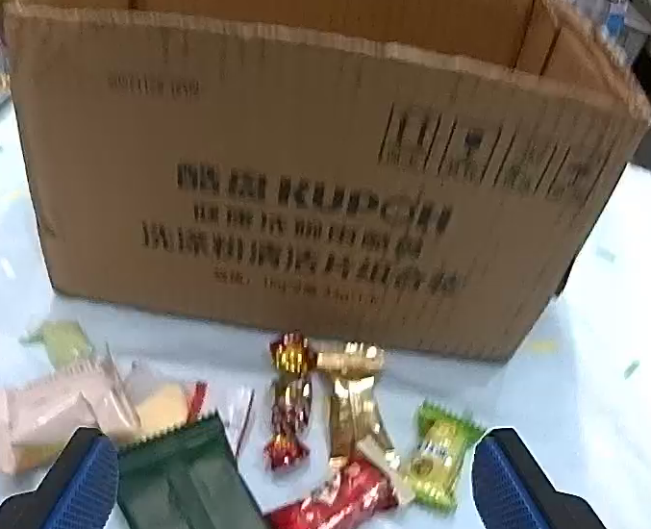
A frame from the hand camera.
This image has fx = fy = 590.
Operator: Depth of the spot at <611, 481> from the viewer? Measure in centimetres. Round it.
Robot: 24 centimetres.
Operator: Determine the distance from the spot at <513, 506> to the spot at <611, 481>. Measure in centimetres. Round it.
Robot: 19 centimetres.
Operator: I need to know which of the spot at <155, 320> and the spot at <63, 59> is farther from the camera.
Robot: The spot at <155, 320>.
